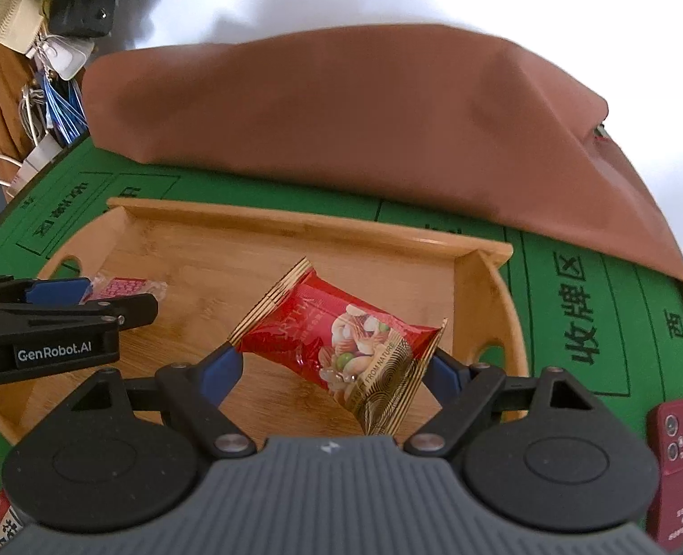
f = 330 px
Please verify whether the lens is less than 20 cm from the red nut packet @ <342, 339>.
Yes.
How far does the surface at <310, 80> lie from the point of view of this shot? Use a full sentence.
The range from the camera to the surface at <310, 80> is 30.0 cm.
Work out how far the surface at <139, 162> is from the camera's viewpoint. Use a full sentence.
Measured from the camera, the surface at <139, 162> is 36.4 cm away.
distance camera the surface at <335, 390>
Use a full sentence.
The camera sees the surface at <335, 390> at a depth of 11.7 cm.
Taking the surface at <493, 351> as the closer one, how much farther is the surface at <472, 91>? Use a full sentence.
The depth of the surface at <472, 91> exceeds that of the surface at <493, 351> by 9.4 cm.
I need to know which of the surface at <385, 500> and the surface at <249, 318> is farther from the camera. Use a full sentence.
Comparing the surface at <249, 318> and the surface at <385, 500>, the more distant object is the surface at <249, 318>.
